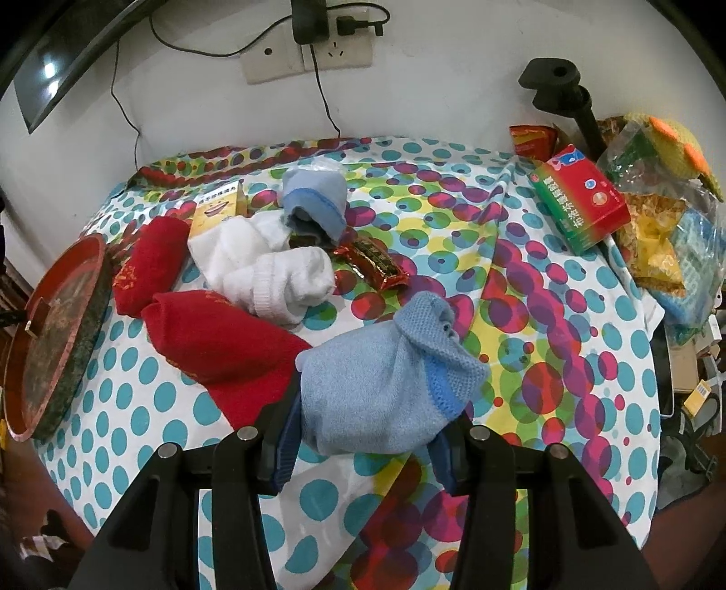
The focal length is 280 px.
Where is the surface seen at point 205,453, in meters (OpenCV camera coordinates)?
(-0.048, 0.045, 0.068)

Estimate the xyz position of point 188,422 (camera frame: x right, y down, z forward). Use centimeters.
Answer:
(-11.8, 7.7, 15.2)

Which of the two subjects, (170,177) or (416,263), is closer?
(416,263)

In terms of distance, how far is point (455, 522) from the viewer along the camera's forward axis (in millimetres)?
110

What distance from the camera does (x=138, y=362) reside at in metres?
0.18

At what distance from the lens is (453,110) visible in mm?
281

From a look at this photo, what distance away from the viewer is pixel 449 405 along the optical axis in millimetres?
79

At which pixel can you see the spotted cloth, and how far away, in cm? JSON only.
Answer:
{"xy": [545, 327], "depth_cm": 16.7}

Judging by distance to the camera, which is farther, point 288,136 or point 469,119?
point 288,136

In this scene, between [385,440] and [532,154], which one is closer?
[385,440]

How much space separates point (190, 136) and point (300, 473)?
0.49m

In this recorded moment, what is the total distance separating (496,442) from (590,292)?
0.20 m

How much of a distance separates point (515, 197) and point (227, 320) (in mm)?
289

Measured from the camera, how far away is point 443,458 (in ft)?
0.23

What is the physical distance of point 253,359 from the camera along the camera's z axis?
0.14 metres

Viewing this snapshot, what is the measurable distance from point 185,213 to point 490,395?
37.7 centimetres

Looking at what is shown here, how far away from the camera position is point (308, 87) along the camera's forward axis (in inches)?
10.83

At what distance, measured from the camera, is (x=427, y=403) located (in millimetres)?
80

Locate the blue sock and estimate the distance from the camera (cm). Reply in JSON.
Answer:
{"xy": [386, 381], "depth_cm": 8.4}
